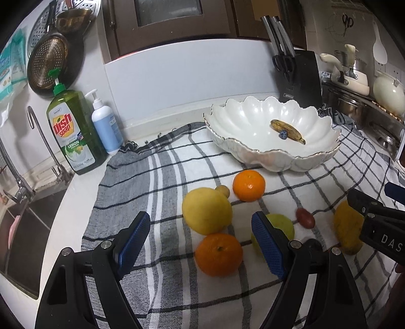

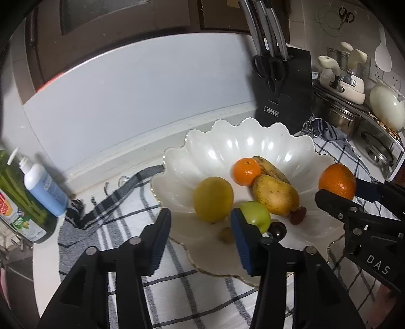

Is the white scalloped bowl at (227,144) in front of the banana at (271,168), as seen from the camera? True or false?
false
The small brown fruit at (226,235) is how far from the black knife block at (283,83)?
29.8 centimeters
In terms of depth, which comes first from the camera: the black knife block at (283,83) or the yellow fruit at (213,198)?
the yellow fruit
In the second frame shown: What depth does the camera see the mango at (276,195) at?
19.2 centimeters
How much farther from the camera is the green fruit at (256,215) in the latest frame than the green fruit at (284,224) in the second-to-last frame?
4.0 centimeters
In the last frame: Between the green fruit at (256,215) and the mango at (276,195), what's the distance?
4.8 centimeters
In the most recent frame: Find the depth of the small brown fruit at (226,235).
18.0 centimeters
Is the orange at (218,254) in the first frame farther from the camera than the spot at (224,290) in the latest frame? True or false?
false
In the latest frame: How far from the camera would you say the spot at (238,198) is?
24.3 centimeters
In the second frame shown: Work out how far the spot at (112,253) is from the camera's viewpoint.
6.9 centimeters
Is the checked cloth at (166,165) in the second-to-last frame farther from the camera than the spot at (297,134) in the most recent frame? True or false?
false
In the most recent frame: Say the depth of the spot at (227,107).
36.2 centimeters
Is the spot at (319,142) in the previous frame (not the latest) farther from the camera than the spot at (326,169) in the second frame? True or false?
true
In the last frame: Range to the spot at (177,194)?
22.4 centimeters
